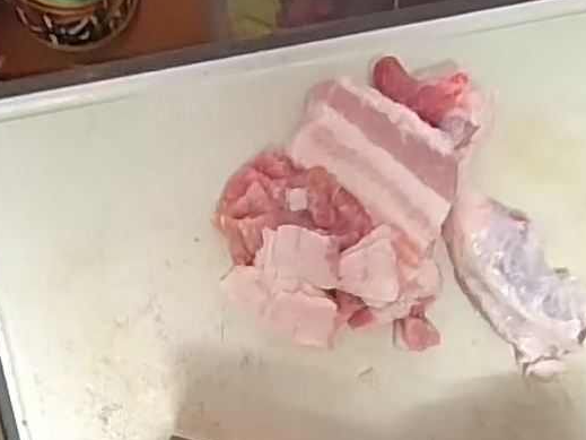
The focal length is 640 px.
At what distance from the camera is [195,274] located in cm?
31.4

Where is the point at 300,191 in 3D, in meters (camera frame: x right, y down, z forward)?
(0.003, -0.011, 0.301)

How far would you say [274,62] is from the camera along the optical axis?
1.122ft

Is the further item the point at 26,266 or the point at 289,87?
the point at 289,87

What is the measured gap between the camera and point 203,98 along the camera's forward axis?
0.332m

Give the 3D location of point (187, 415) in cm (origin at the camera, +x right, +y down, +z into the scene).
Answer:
(-5.2, 9.7, 30.0)

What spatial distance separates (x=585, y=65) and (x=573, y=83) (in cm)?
1.2

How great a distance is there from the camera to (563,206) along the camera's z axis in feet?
1.148

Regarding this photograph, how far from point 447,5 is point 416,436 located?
22.6 centimetres

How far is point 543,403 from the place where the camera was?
12.89 inches

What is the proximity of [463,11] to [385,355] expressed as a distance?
0.183m

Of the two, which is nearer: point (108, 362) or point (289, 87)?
point (108, 362)

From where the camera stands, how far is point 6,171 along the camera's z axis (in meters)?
0.313

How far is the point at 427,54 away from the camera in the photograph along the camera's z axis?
35.1 cm

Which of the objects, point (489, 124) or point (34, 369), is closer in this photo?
point (34, 369)

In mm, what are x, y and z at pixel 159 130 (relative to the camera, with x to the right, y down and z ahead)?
(-66, -41, 325)

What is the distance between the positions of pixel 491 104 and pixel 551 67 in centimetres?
6.0

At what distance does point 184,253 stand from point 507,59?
195mm

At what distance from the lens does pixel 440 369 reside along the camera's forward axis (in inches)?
12.73

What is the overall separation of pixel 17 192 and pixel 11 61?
2.87 inches

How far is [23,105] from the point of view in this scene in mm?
322
